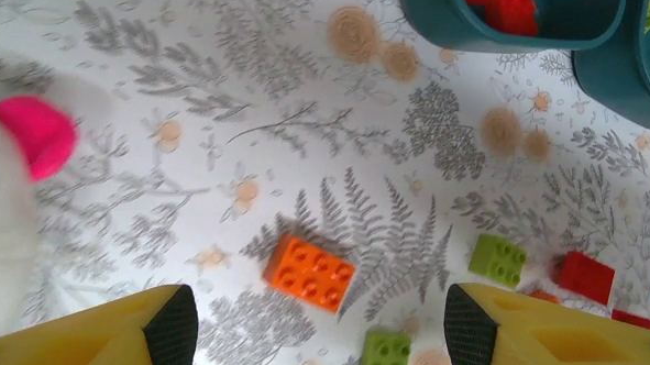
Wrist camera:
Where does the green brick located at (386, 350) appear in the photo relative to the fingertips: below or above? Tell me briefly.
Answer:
The green brick located at (386, 350) appears below the fingertips in the photo.
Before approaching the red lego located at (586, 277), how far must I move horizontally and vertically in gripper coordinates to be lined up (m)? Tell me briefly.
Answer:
It's 0.219 m to the right and 0.173 m down.
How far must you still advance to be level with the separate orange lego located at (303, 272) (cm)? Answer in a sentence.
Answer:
Along the gripper's pointing direction, the separate orange lego located at (303, 272) lies ahead of the fingertips by 12.8 cm.
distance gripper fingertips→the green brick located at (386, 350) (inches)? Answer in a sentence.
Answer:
The gap from the gripper tips to the green brick located at (386, 350) is around 8.8 in.
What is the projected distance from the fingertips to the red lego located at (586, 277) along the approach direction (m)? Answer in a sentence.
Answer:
Along the gripper's pointing direction, the red lego located at (586, 277) lies ahead of the fingertips by 0.194 m.
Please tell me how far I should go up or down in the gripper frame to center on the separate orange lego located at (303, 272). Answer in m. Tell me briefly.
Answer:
It's 0.107 m down in the gripper's frame.
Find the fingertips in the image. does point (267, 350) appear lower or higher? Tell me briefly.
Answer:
Point (267, 350) is lower in the image.
